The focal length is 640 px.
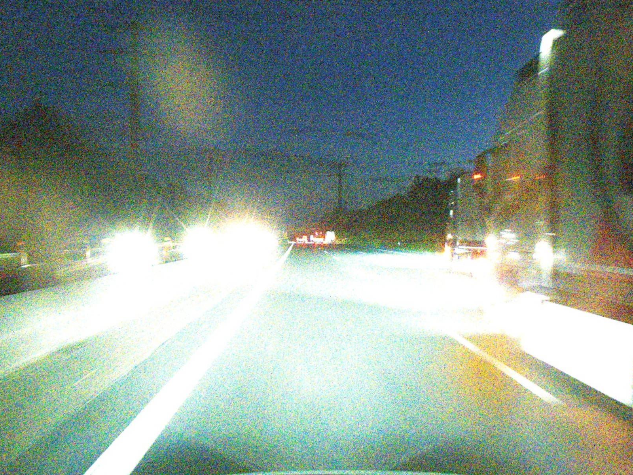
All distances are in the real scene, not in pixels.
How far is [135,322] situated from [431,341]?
5107 millimetres

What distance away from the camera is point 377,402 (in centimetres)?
579

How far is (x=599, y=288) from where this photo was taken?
6154 mm

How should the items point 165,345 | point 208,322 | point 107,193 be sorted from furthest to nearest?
point 107,193 → point 208,322 → point 165,345

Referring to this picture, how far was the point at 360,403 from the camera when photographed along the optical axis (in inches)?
229

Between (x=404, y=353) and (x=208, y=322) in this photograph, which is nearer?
(x=404, y=353)

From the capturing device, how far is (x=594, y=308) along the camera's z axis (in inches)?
268

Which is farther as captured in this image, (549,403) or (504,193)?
(504,193)

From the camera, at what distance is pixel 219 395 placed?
604 centimetres

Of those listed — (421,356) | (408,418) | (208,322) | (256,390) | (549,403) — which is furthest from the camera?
(208,322)

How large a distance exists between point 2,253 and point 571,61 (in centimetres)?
4674

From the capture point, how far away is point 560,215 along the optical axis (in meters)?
6.99

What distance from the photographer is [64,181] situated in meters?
72.2

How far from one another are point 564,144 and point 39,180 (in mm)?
64882

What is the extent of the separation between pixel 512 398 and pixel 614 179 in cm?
217

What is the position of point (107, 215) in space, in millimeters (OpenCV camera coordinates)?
(-25927, -2620, 79085)

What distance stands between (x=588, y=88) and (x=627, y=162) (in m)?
1.13

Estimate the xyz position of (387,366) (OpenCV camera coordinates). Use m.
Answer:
(0.83, 1.44, 7.49)

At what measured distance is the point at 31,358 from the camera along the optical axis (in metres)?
7.64

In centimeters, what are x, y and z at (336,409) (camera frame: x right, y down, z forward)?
(18, 145, 568)

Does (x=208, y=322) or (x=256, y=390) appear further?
(x=208, y=322)

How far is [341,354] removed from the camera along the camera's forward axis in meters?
8.24

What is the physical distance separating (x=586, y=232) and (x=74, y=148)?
75.9 metres
